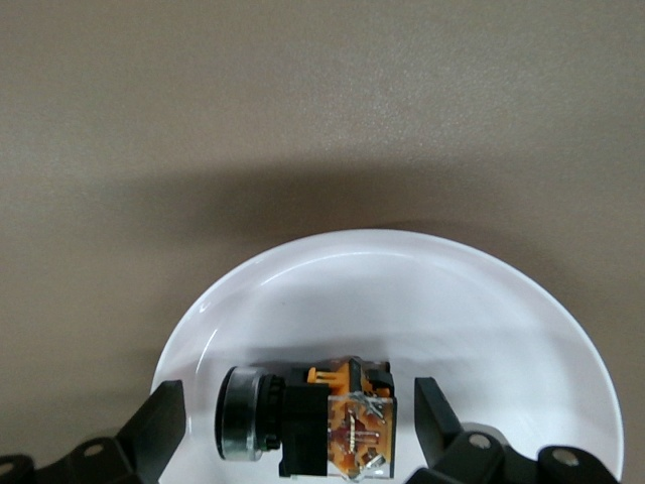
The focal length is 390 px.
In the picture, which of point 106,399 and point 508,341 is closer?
point 508,341

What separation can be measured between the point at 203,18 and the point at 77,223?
0.10 meters

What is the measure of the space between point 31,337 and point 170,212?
9.4 cm

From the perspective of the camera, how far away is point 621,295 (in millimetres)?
152

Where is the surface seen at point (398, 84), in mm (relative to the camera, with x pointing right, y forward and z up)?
(27, 143, 59)

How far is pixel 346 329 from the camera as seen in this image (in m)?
0.16

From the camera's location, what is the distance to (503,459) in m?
0.10

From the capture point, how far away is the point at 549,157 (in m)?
0.14

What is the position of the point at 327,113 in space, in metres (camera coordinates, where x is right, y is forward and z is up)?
(0.001, 0.147, 0.049)

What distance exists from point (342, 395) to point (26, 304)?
149 millimetres

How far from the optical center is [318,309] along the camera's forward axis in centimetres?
16.0

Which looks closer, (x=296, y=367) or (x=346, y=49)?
(x=346, y=49)

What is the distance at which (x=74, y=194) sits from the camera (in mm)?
163

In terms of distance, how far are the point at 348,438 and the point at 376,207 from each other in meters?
0.09

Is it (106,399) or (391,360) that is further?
(106,399)

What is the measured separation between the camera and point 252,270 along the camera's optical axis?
0.15m

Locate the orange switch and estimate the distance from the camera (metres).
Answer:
[307, 420], 0.142 metres

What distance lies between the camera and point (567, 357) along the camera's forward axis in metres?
0.15
